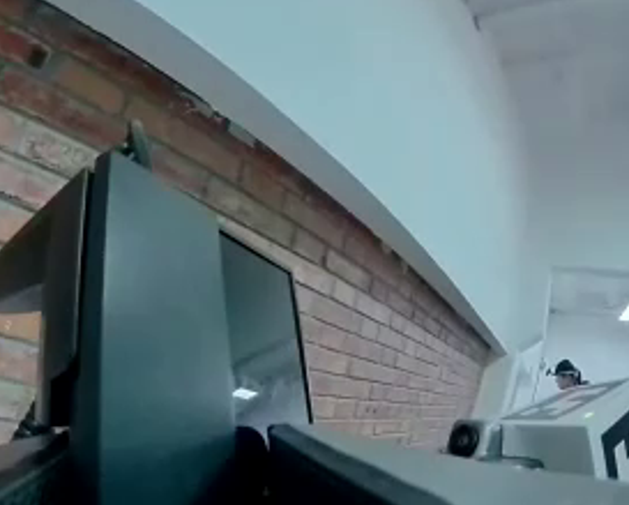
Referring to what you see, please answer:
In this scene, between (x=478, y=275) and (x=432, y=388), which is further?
(x=432, y=388)

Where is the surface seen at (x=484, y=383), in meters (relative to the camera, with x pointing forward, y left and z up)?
(2.568, -1.285, -0.916)

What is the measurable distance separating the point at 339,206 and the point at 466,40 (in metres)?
0.959

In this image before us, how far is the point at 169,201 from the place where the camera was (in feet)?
0.324

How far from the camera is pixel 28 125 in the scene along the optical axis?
33.1 cm

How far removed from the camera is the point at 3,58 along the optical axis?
11.59 inches

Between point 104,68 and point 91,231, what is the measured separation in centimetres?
49.2

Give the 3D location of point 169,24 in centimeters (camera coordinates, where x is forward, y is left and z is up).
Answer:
(35.6, 15.3, 28.3)

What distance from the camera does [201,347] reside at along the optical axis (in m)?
0.099

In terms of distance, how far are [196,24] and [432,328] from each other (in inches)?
55.63

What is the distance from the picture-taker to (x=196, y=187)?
0.557 meters

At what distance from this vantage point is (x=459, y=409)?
2154mm

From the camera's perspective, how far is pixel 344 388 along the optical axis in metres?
0.981

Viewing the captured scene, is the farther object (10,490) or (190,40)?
(190,40)

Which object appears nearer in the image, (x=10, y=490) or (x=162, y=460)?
(x=10, y=490)

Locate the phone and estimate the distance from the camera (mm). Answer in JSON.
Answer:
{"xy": [160, 471], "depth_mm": 77}

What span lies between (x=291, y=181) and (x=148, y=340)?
2.258ft

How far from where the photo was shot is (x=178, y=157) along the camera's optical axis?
1.721 ft
